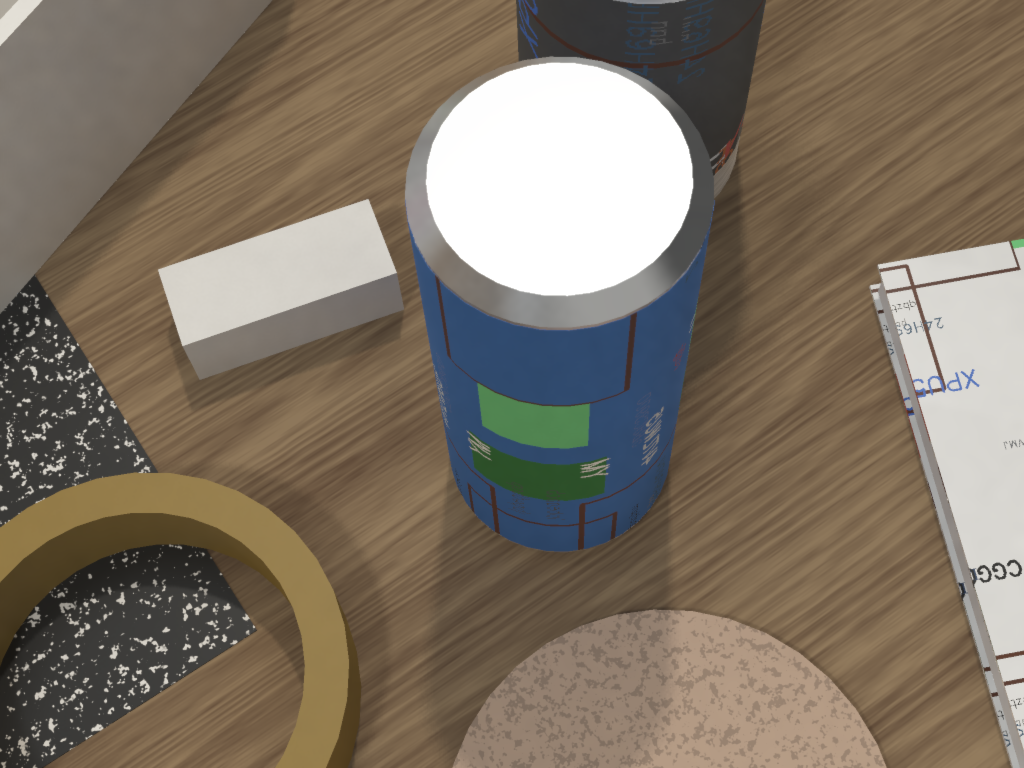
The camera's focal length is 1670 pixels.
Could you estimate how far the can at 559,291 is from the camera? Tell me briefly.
The can at 559,291 is at a depth of 27.4 centimeters.
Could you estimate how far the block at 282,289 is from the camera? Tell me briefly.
The block at 282,289 is at a depth of 40.2 centimeters.
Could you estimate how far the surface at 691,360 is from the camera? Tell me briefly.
The surface at 691,360 is at a depth of 41.4 centimeters.
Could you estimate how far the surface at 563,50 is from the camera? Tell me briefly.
The surface at 563,50 is at a depth of 36.4 centimeters.
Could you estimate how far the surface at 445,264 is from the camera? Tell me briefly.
The surface at 445,264 is at a depth of 27.9 centimeters.
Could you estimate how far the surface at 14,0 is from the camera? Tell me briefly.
The surface at 14,0 is at a depth of 45.8 centimeters.
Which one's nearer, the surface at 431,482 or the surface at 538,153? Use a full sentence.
Weighing the surface at 431,482 against the surface at 538,153 for camera distance, the nearer is the surface at 538,153.
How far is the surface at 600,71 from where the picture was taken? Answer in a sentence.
The distance between the camera and the surface at 600,71 comes out to 29.0 centimeters.
